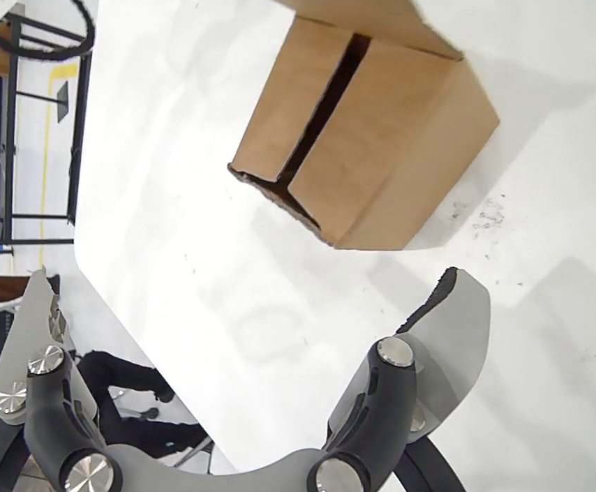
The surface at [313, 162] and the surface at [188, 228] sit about 24 centimetres from each other.
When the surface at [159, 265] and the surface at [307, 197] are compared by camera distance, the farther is the surface at [159, 265].
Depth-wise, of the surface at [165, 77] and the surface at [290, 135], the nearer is the surface at [290, 135].
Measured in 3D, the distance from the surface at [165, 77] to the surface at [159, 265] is 22 centimetres.
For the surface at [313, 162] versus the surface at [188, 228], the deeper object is the surface at [188, 228].
